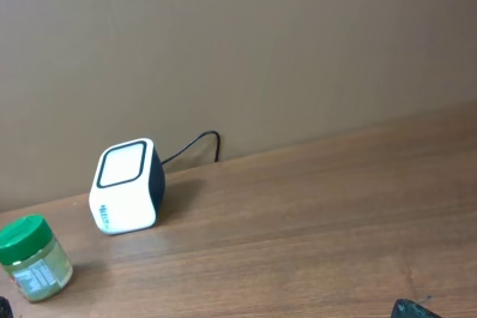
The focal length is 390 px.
which way does the green-lidded jar move in the image to get to the white barcode scanner, up or down?
[A] up [B] down
A
If the camera-carrying gripper advances 20 cm, do the fingertips stop short of the point even with the green-lidded jar?
[A] No [B] Yes
B
On which side of the green-lidded jar does the gripper appear in the picture, right or left?
[A] right [B] left
A
